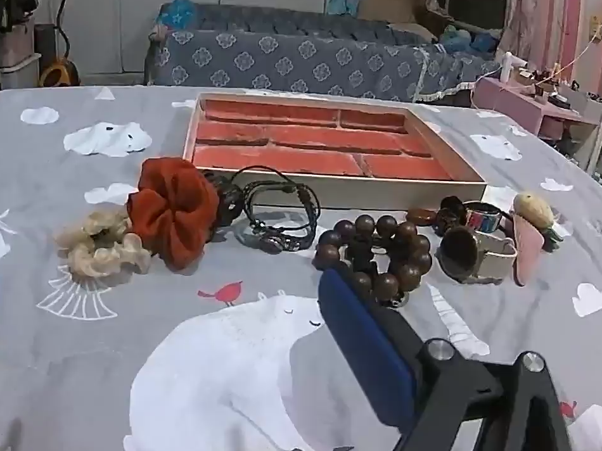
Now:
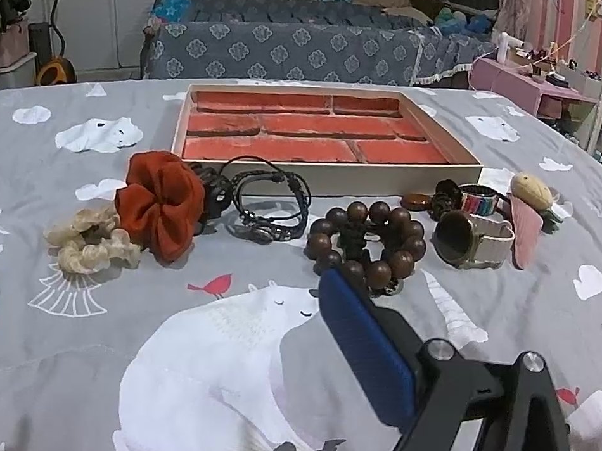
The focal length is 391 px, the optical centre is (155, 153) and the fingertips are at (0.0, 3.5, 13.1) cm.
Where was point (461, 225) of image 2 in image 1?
[465, 241]
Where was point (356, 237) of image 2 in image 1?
[364, 250]
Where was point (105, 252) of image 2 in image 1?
[118, 256]
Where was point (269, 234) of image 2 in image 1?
[279, 244]
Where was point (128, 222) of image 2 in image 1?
[140, 226]
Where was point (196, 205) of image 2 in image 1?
[210, 213]
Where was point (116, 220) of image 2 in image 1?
[127, 224]
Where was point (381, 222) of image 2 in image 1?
[388, 235]
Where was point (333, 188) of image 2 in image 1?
[340, 200]
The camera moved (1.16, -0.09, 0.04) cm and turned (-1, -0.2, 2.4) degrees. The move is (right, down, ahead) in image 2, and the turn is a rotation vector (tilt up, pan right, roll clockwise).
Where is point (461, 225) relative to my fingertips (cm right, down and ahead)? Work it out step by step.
Same point in image 1: (465, 241)
Lens distortion: too large to triangulate
Depth by eye ≈ 23.2 cm
Right of the camera ≈ 23.8 cm
Down from the camera ≈ 5.6 cm
Offset = (right, down, depth) - fingertips = (23.8, 5.6, 23.2) - (0.0, 3.5, 13.1) = (23.8, 2.1, 10.1) cm
Would closing now pinch that exact spot? no
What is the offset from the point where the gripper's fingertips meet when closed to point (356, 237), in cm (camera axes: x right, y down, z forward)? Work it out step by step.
Same point in image 1: (364, 250)
Lens distortion: too large to triangulate
Depth by eye ≈ 26.0 cm
Right of the camera ≈ 15.0 cm
Down from the camera ≈ 6.3 cm
Offset = (right, down, depth) - fingertips = (15.0, 6.3, 26.0) - (0.0, 3.5, 13.1) = (15.0, 2.8, 12.9) cm
Would closing now pinch that exact spot? no
